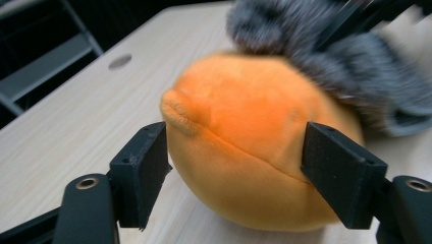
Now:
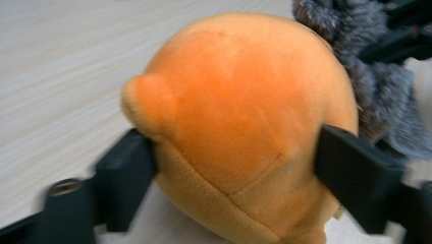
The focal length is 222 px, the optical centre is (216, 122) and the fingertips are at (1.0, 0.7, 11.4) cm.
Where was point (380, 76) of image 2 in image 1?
[340, 56]
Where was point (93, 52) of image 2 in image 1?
[115, 117]
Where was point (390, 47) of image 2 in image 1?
[346, 23]
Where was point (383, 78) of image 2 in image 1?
[344, 56]
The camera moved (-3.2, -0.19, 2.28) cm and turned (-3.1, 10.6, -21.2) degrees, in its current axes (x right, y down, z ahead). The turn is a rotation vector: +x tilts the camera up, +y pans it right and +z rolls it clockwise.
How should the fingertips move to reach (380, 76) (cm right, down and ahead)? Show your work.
Match in image 1: (340, 56)
Lens distortion: small
Corrected for the turn = (340, 56) rotated by (3.1, -10.6, 21.2) degrees = (308, 88)
Parallax in x = 308 − 380 = -72 px
Pixels from centre = 308 − 216 = 92 px
Depth = (focal length × move right − pixels from centre × move ahead) ÷ parallax = (222 × (-3.2) − 92 × 2.28) ÷ (-72) = (-710.4 − 209.76) ÷ (-72) = -920.16 ÷ (-72) = 12.8 cm
Right of the camera ≈ 9.6 cm
Down from the camera ≈ -2.7 cm
From the fingertips = (right, down, depth) − fingertips = (9.6, -2.7, 12.8) − (1.0, 0.7, 11.4) = (8.6, -3.4, 1.4) cm
Would closing now pinch that exact spot? no
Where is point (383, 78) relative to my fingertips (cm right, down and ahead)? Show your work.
Match in image 1: (344, 56)
Lens distortion: small
Corrected for the turn = (344, 56) rotated by (3.1, -10.6, 21.2) degrees = (311, 90)
Parallax in x = 311 − 383 = -72 px
Pixels from centre = 311 − 216 = 95 px
Depth = (focal length × move right − pixels from centre × move ahead) ÷ parallax = (222 × (-3.2) − 95 × 2.28) ÷ (-72) = (-710.4 − 216.6) ÷ (-72) = -927 ÷ (-72) = 12.9 cm
Right of the camera ≈ 9.9 cm
Down from the camera ≈ -2.6 cm
From the fingertips = (right, down, depth) − fingertips = (9.9, -2.6, 12.9) − (1.0, 0.7, 11.4) = (8.9, -3.3, 1.5) cm
Would closing now pinch that exact spot? no
